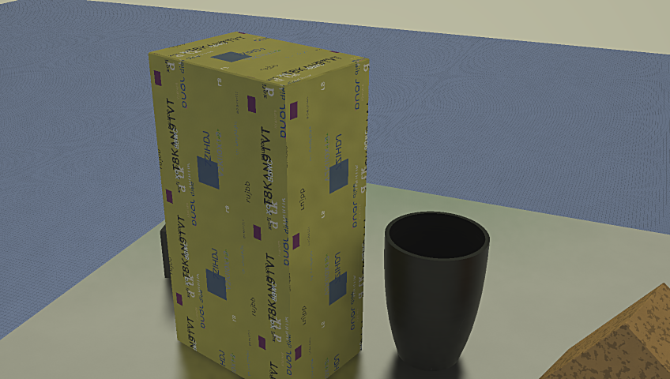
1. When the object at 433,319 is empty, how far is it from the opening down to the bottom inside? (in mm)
92
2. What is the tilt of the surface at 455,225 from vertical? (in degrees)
0
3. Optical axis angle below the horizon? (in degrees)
25
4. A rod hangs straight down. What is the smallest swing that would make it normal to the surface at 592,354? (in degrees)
90
